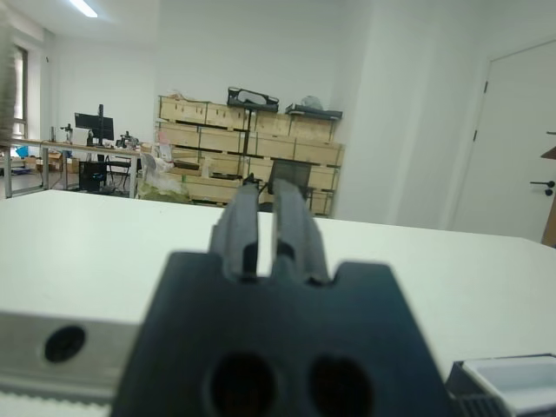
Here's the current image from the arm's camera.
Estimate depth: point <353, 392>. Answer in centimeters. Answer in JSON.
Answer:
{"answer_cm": 4}
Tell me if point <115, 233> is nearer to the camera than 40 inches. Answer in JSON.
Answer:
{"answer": true}
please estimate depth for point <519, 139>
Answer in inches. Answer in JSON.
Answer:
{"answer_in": 73}
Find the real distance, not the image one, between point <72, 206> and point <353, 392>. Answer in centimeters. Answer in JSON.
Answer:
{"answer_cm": 64}
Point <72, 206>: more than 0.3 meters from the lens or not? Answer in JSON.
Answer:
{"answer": true}
